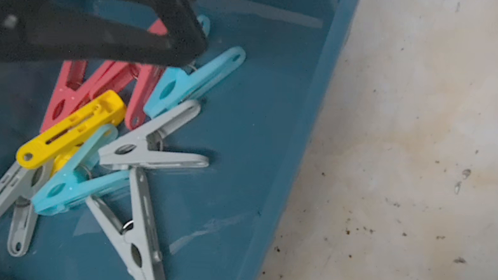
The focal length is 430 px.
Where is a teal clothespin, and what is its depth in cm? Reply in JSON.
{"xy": [180, 86], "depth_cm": 21.6}
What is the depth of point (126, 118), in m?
0.220
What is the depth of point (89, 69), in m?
0.235
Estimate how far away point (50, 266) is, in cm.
22.2
